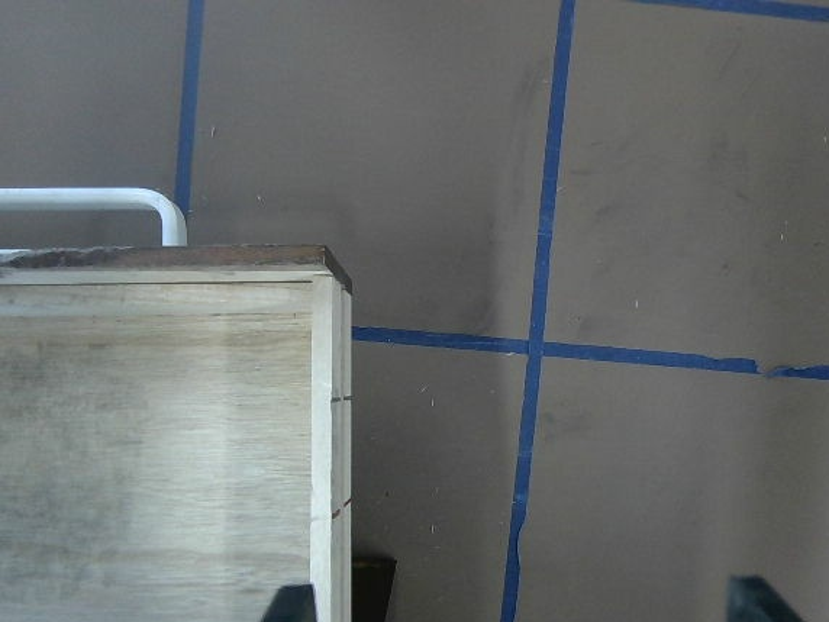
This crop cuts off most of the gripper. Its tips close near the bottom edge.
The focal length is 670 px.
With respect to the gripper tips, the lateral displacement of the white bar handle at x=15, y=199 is 0.224 m left.
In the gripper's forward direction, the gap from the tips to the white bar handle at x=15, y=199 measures 0.162 m.
